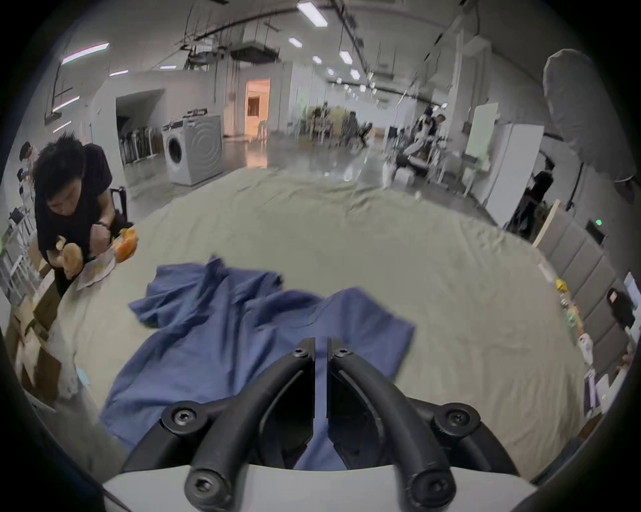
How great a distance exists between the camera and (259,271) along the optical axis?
1.157 feet

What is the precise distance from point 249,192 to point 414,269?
0.629 m

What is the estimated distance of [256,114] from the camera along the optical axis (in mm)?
5450

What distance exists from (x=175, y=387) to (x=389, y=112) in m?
7.493

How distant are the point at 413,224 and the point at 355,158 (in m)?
3.989

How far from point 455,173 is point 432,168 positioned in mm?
1159

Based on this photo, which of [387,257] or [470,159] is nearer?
[387,257]

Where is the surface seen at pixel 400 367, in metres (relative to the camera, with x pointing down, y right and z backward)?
(0.173, 0.124, -0.246)

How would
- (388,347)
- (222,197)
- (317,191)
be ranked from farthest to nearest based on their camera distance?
(317,191) → (222,197) → (388,347)

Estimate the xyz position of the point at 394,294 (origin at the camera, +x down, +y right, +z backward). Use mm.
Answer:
(77, 150, -363)

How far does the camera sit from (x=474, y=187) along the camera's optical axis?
2995 mm

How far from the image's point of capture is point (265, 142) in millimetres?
4705

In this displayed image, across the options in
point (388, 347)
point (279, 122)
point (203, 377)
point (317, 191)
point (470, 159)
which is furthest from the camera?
point (279, 122)

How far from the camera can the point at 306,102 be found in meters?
5.293

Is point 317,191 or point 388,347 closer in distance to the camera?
point 388,347

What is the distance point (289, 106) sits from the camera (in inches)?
202.08

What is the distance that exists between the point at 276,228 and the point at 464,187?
4.894 m

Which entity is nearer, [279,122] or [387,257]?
[387,257]

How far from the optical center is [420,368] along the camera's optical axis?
24.5 cm

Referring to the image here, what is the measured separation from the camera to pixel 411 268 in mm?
429

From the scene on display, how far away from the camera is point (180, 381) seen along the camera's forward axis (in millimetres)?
171

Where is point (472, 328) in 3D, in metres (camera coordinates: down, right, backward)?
(0.154, 0.325, -0.303)

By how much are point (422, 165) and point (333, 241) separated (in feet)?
12.448
